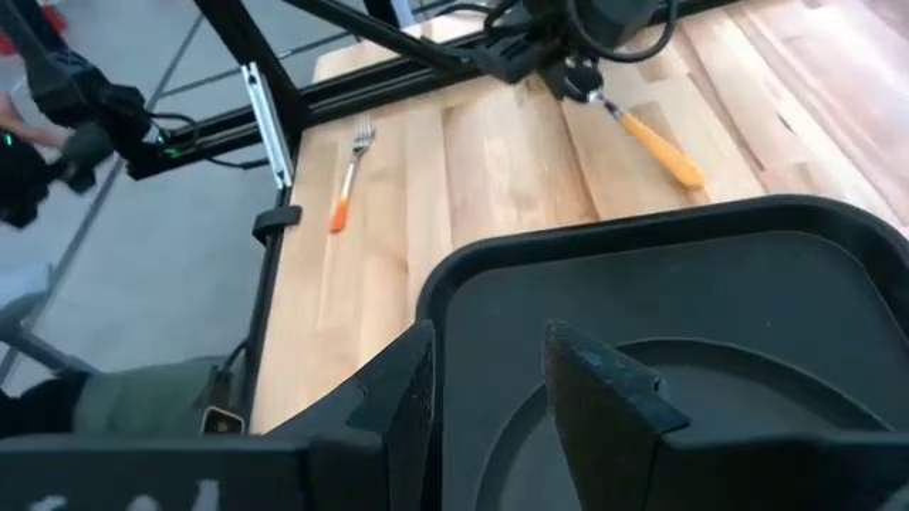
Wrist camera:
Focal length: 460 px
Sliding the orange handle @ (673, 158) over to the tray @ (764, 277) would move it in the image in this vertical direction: down.
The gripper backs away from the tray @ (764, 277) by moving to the left.
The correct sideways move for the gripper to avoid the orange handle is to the left.
